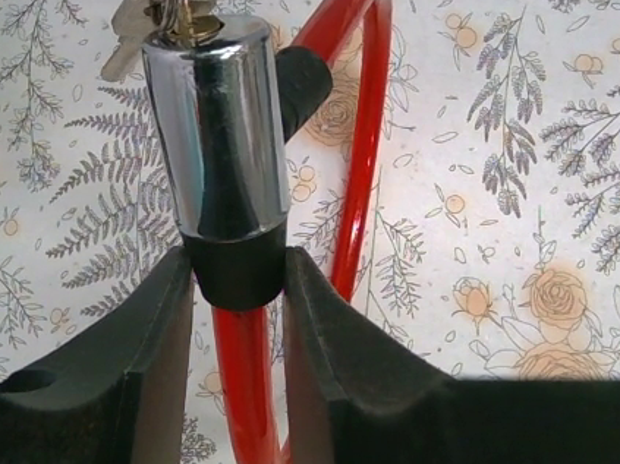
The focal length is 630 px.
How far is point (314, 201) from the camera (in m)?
0.326
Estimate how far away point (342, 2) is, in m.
0.183
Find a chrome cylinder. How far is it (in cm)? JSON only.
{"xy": [213, 76], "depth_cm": 10.8}
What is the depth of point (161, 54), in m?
0.110
